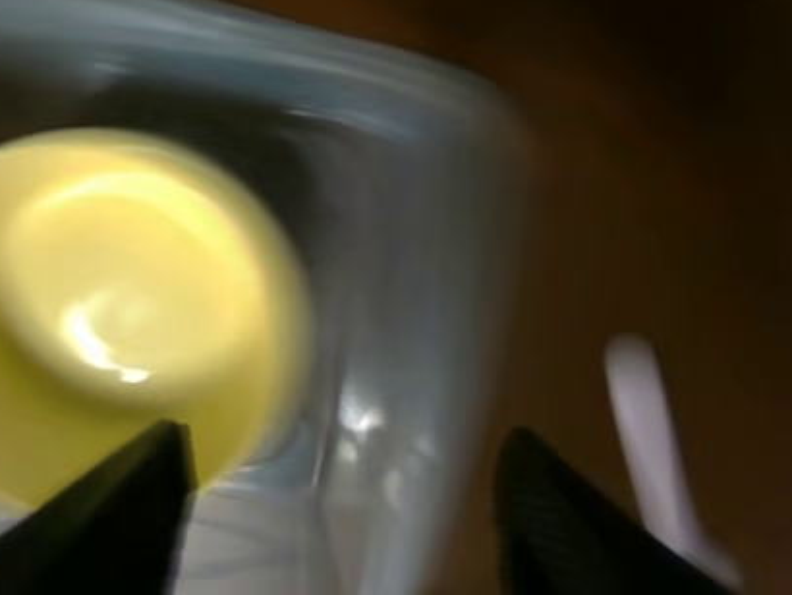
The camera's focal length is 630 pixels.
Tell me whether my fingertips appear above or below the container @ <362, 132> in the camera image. below
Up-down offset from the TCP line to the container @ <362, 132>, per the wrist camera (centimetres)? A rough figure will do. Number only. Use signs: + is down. -1
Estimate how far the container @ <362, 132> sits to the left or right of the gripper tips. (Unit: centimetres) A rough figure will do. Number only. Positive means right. +1
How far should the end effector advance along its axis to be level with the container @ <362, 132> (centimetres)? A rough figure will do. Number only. 17
